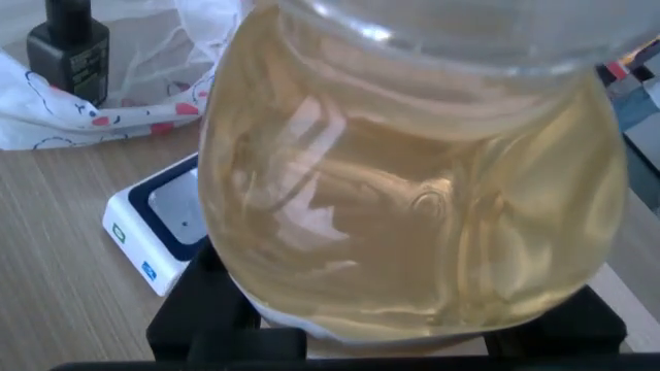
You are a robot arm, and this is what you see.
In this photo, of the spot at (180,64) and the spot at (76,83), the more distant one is the spot at (180,64).
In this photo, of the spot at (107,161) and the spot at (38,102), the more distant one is the spot at (107,161).
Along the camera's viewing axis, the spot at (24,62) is thirty-three centimetres out.
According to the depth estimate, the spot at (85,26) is twenty-nine centimetres from the camera.
